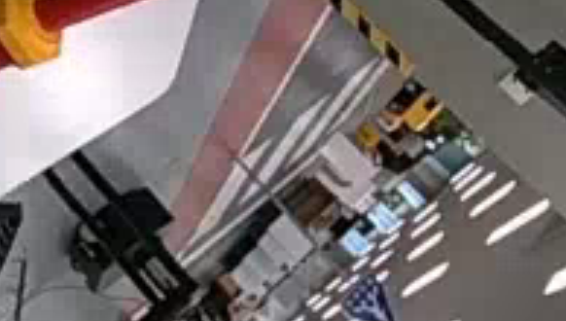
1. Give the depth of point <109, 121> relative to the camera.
about 88 centimeters
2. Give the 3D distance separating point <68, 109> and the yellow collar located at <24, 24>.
about 64 centimeters
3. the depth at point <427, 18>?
about 270 centimeters
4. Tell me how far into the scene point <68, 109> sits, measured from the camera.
about 76 centimeters
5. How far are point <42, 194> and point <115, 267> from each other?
about 100 centimeters
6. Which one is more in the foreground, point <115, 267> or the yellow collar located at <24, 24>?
the yellow collar located at <24, 24>
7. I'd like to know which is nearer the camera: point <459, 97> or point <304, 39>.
point <459, 97>
